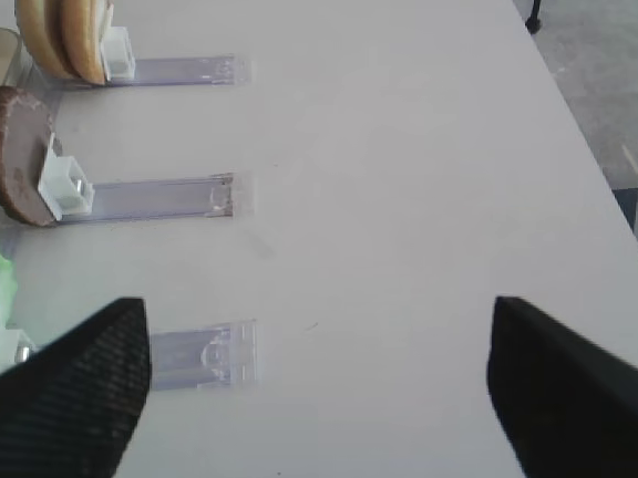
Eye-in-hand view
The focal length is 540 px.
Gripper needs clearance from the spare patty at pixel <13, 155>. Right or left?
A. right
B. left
A.
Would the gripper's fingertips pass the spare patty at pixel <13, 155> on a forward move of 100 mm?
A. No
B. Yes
A.
